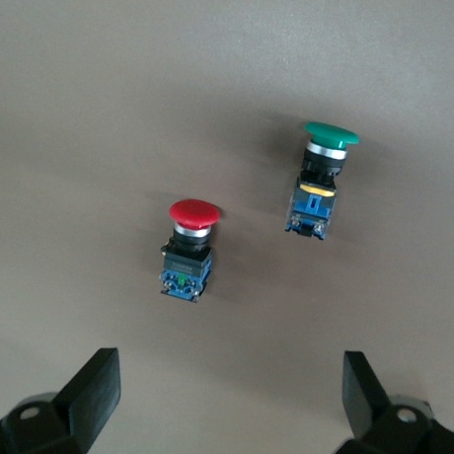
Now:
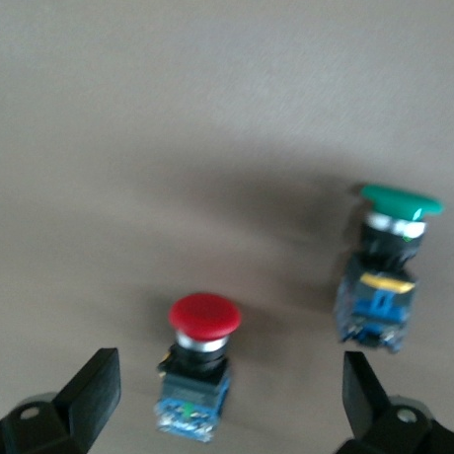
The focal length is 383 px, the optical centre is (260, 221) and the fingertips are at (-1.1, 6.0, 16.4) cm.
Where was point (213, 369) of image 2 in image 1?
[200, 250]
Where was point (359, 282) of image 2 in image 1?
[298, 189]
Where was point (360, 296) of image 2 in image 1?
[299, 199]
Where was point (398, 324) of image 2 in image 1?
[323, 219]
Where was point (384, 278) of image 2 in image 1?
[314, 186]
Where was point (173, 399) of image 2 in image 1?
[171, 271]
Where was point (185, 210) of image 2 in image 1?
[181, 137]
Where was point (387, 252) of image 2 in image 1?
[318, 168]
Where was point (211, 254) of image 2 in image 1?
[199, 170]
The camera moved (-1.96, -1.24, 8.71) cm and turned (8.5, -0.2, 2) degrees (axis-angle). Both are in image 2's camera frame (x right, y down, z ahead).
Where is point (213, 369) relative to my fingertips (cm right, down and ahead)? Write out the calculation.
In image 1: (200, 250)
Lens distortion: small
With the camera's turn undone = (200, 250) rotated by (-8.5, 0.2, -2) degrees = (202, 310)
Shift in y = 310 - 369 = -59 px
Pixels from centre = 310 - 221 = 89 px
Depth = (focal length * move down - pixels from centre * move ahead) / shift = (383 * (-1.24) - 89 * 8.71) / (-59) = (-474.92 - 775.19) / (-59) = -1250.11 / (-59) = 21.2 cm
Right of the camera = (x - centre x) * depth / focal length = (213 - 260) * 21.2 / 383 = -2.6 cm
Down from the camera = (y - centre y) * depth / focal length = (369 - 221) * 21.2 / 383 = 8.2 cm
Offset = (right, down, depth) - fingertips = (-2.6, 8.2, 21.2) - (-1.1, 6.0, 16.4) = (-1.5, 2.2, 4.8) cm
Between the fingers? no
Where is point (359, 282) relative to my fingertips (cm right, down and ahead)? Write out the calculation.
In image 1: (298, 189)
Lens distortion: small
With the camera's turn undone = (298, 189) rotated by (-8.5, 0.2, -2) degrees = (299, 245)
Shift in x = 299 - 359 = -60 px
Pixels from centre = 299 - 260 = 39 px
Depth = (focal length * move right - pixels from centre * move ahead) / shift = (383 * (-1.96) - 39 * 8.71) / (-60) = (-750.68 - 339.69) / (-60) = -1090.37 / (-60) = 18.2 cm
Right of the camera = (x - centre x) * depth / focal length = (359 - 260) * 18.2 / 383 = 4.7 cm
Down from the camera = (y - centre y) * depth / focal length = (282 - 221) * 18.2 / 383 = 2.9 cm
Offset = (right, down, depth) - fingertips = (4.7, 2.9, 18.2) - (-1.1, 6.0, 16.4) = (5.8, -3.1, 1.8) cm
Between the fingers? no
